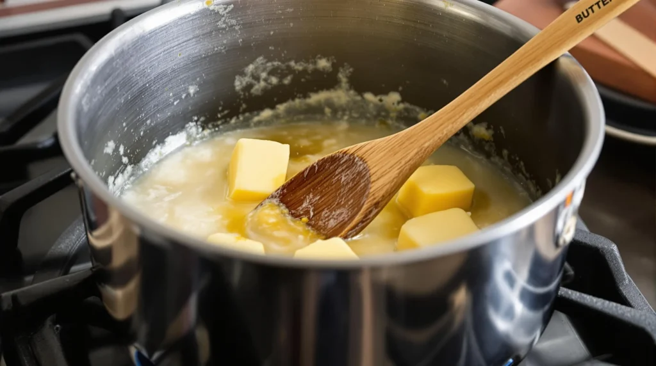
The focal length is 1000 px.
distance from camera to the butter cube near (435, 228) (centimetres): 33.4
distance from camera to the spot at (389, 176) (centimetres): 34.0
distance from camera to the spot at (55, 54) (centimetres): 42.4
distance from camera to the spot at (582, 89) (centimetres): 31.2
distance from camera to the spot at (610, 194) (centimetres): 39.1
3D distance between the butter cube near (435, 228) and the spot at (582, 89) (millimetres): 66
